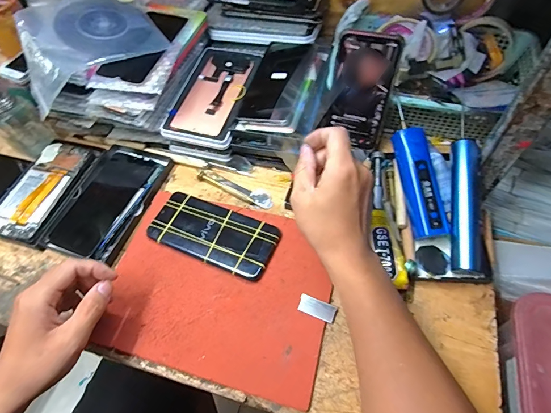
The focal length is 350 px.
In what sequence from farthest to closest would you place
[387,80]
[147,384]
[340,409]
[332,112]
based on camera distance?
[147,384] → [332,112] → [387,80] → [340,409]

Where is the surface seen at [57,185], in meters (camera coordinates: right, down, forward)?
(-0.307, -0.029, 0.482)

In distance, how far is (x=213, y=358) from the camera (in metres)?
0.358

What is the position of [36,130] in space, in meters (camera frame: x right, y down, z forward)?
(-0.377, -0.119, 0.540)

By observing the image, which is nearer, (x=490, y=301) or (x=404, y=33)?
(x=490, y=301)

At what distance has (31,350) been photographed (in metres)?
0.293

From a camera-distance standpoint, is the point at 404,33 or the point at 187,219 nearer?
the point at 187,219

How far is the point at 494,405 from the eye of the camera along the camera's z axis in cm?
32.7

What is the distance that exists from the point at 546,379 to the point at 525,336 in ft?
0.140

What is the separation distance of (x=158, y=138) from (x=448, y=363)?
0.449 meters

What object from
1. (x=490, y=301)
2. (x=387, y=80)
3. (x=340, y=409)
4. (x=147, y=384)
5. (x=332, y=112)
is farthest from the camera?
(x=147, y=384)

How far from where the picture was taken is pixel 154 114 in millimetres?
479

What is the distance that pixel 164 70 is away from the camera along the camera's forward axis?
45.3 centimetres

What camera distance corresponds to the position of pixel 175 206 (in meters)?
0.456

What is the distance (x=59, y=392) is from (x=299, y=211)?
1.012 meters

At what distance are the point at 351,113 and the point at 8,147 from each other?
0.537 meters

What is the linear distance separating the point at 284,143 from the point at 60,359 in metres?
0.358

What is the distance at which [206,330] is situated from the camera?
37.4cm

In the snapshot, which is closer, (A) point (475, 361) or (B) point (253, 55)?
(A) point (475, 361)

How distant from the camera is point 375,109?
1.505 feet

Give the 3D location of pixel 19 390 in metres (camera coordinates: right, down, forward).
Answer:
(-0.217, 0.155, 0.289)

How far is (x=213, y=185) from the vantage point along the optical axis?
0.488 m

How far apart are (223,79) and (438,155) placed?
31.8 centimetres
